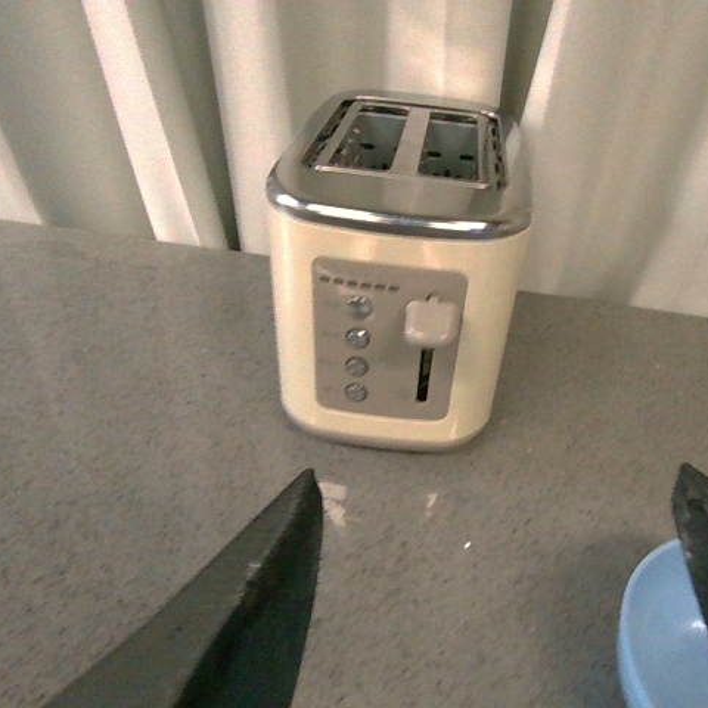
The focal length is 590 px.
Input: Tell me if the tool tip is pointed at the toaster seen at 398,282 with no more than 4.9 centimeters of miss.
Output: no
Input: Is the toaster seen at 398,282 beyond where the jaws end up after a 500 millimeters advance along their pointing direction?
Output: no
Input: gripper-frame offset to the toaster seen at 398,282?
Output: left by 2.9 centimeters, down by 6.0 centimeters, forward by 24.0 centimeters
